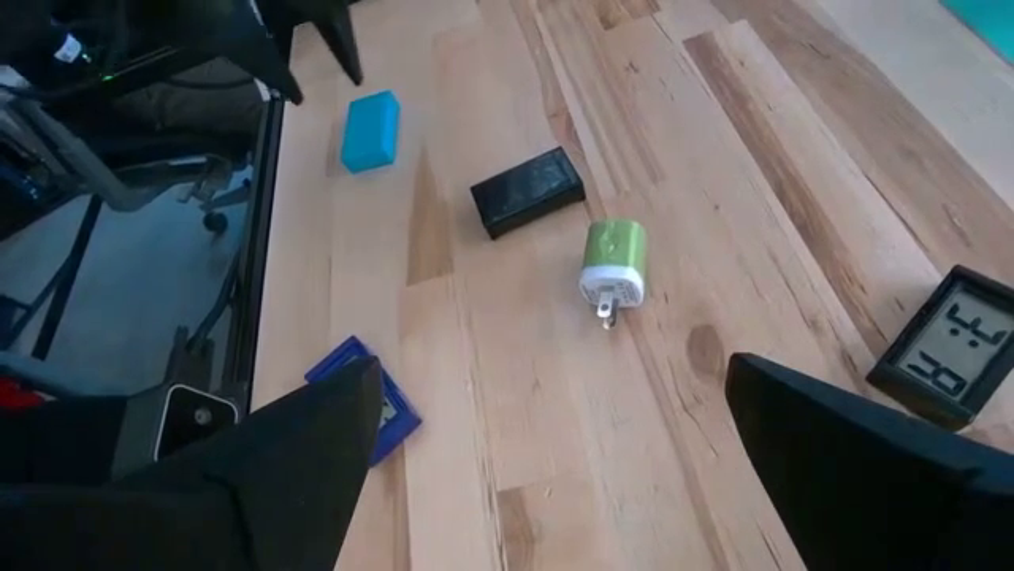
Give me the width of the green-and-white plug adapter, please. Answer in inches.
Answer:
1.2
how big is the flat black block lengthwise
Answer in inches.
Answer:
2.4
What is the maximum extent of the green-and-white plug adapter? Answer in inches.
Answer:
2.1
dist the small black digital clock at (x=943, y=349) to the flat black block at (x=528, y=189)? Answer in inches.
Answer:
8.2
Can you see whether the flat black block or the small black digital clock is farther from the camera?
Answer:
flat black block
